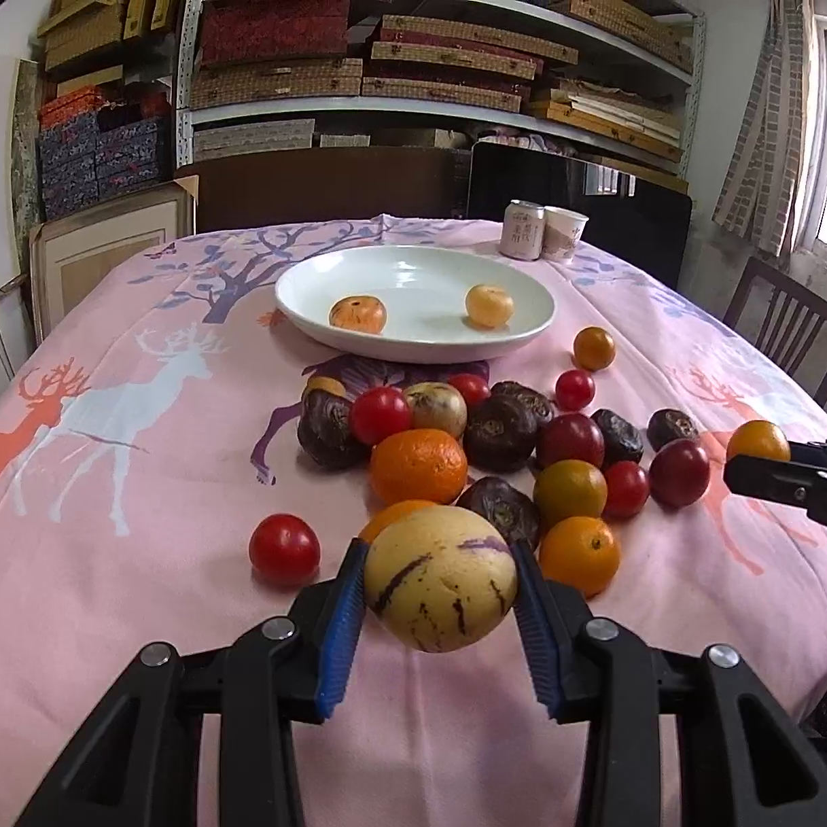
If a text caption were centered exactly between the large orange at (416, 464) and the paper cup, on which side of the caption would the large orange at (416, 464) be: right or left?
=> left
Which direction, right or left, in the image should the large orange at (416, 464) be carried to place it onto the orange tomato at (759, 437)?
=> right
If this photo were mirrored by mistake, on which side of the paper cup would the yellow purple-striped fruit at (438, 569) appear, left or right?
=> right
If the orange tomato at (759, 437) were dragged vertically to the bottom of the photo, would the bottom-left quarter contain it?
=> no
A robot reported the paper cup as the more distant object compared with the large orange at (416, 464). Was that report accurate?
=> yes
